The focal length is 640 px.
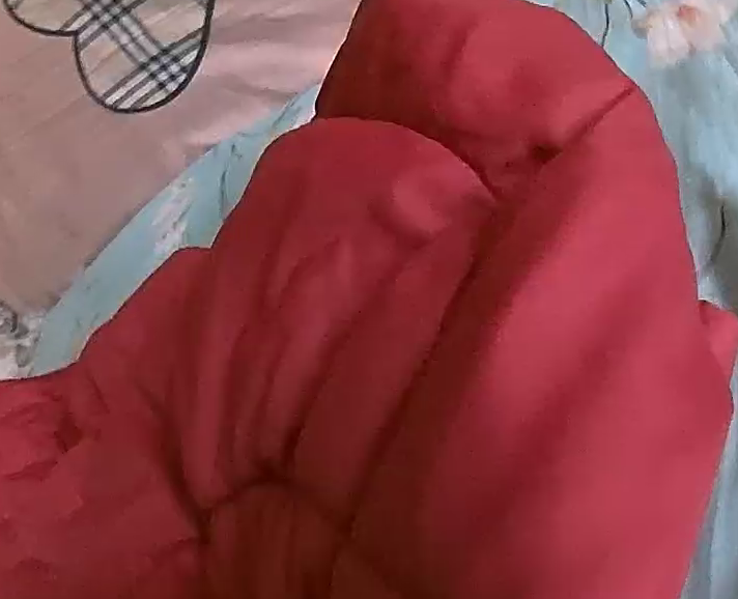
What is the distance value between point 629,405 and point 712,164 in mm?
214

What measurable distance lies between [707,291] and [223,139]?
0.440 metres

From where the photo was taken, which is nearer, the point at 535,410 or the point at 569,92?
the point at 535,410

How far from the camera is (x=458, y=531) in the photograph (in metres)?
0.073

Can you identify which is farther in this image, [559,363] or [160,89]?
[160,89]

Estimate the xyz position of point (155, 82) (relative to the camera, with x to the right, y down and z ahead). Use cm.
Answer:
(-17.5, -19.3, 50.1)

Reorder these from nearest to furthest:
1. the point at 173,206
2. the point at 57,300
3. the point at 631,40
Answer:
1. the point at 631,40
2. the point at 173,206
3. the point at 57,300

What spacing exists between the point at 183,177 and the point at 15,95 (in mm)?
187

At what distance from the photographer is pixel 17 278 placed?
715 millimetres

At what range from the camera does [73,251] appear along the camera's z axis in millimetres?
670

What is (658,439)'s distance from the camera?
0.076m

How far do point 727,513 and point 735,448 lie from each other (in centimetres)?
2.2

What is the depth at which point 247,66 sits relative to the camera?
495 mm

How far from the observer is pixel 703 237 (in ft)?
0.749

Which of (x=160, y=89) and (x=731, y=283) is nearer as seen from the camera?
(x=731, y=283)

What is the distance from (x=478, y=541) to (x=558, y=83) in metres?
0.091

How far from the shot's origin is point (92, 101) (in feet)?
1.687

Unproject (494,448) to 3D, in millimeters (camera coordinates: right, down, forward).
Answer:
(16, 18, 76)

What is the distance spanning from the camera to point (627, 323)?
8.5 centimetres

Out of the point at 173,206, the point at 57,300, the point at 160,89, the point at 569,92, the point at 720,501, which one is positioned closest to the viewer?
the point at 569,92

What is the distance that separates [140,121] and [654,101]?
0.418 metres

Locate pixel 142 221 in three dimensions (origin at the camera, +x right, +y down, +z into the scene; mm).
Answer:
(-219, -85, 601)

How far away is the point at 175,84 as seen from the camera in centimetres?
50.4
